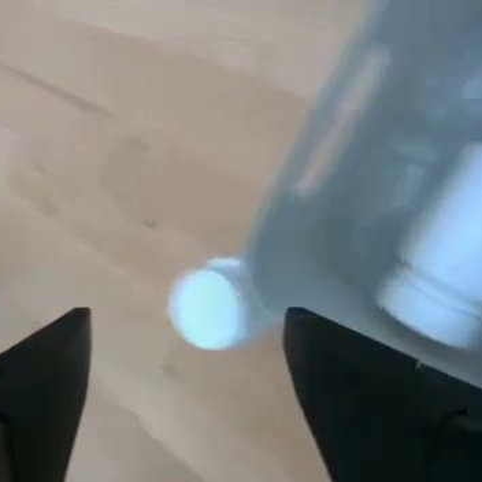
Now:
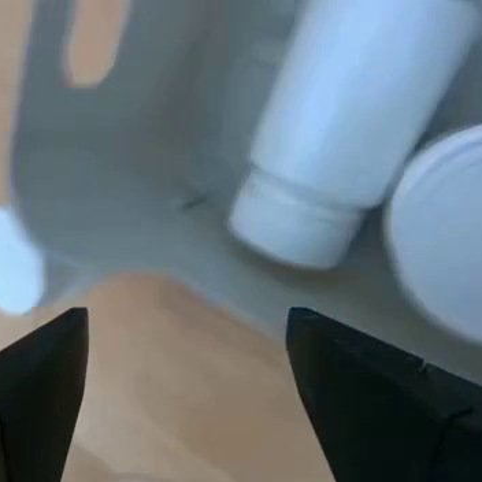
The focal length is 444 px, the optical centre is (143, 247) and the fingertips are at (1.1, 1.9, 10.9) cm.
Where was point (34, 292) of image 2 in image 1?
[231, 331]
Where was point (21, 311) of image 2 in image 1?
[215, 344]
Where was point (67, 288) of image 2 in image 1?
[250, 331]
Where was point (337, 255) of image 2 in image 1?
[471, 339]
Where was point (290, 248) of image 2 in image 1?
[433, 328]
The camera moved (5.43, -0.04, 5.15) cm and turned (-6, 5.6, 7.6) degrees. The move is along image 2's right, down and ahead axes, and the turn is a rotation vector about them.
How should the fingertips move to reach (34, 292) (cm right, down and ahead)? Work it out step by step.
Match in image 1: (231, 331)
Lens distortion: small
Without the rotation = (231, 331) rotated by (6, -5.6, -7.6) degrees = (193, 274)
Shift in x = 193 − 34 = 159 px
Pixels from centre = 193 − 143 = 50 px
Depth = (focal length × move right − pixels from centre × move ahead) / shift = (444 × 5.43 − 50 × 5.15) / 159 = (2410.92 − 257.5) / 159 = 2153.42 / 159 = 13.5 cm
Right of the camera = (x − centre x) × depth / focal length = (34 − 143) × 13.5 / 444 = -3.3 cm
Down from the camera = (y − centre y) × depth / focal length = (292 − 247) × 13.5 / 444 = 1.4 cm
From the fingertips = (right, down, depth) − fingertips = (-3.3, 1.4, 13.5) − (1.1, 1.9, 10.9) = (-4.4, -0.5, 2.6) cm
Between the fingers? no
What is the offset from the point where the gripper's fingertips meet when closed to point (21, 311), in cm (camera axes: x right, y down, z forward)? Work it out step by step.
Match in image 1: (215, 344)
Lens distortion: small
Without the rotation = (215, 344) rotated by (6, -5.6, -7.6) degrees = (179, 288)
Shift in x = 179 − 21 = 158 px
Pixels from centre = 179 − 143 = 36 px
Depth = (focal length × move right − pixels from centre × move ahead) / shift = (444 × 5.43 − 36 × 5.15) / 158 = (2410.92 − 185.4) / 158 = 2225.52 / 158 = 14.1 cm
Right of the camera = (x − centre x) × depth / focal length = (21 − 143) × 14.1 / 444 = -3.9 cm
Down from the camera = (y − centre y) × depth / focal length = (311 − 247) × 14.1 / 444 = 2.0 cm
From the fingertips = (right, down, depth) − fingertips = (-3.9, 2.0, 14.1) − (1.1, 1.9, 10.9) = (-5.0, 0.1, 3.2) cm
Between the fingers? no
